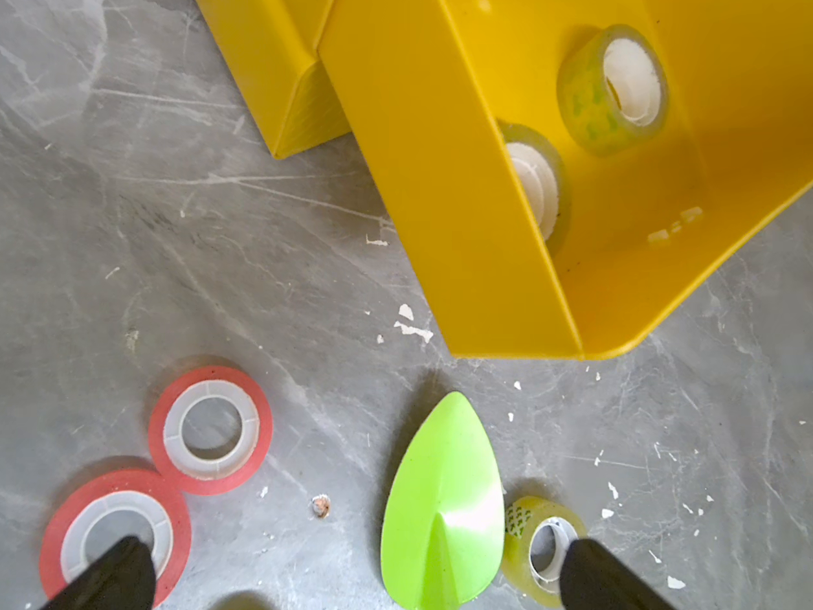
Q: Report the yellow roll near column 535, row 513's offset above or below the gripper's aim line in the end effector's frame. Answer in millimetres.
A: Down: 103 millimetres.
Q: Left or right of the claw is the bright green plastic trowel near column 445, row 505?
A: Right.
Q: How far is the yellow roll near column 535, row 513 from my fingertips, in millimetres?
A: Around 173 millimetres.
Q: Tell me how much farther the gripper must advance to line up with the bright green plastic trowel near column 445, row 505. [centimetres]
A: Around 9.9 centimetres.
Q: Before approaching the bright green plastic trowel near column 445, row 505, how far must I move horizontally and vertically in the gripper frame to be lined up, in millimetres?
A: Right: 50 millimetres; down: 97 millimetres.
